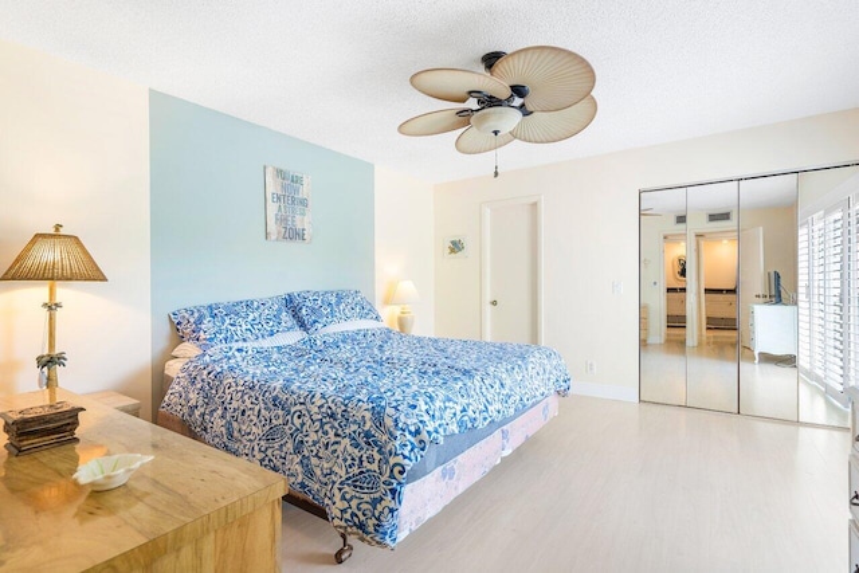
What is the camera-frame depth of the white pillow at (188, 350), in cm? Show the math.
Edge pixels: (172, 349), (202, 351)
Physical span across the line of sight: about 19.0 cm
Span in pixels = sqrt((202 - 172)^2 + (351 - 349)^2) = 30 px
Focal length: about 410 px
Distance from the camera = focal length * physical span / span in pixels = 410 * 19.0 / 30 = 259.7 cm
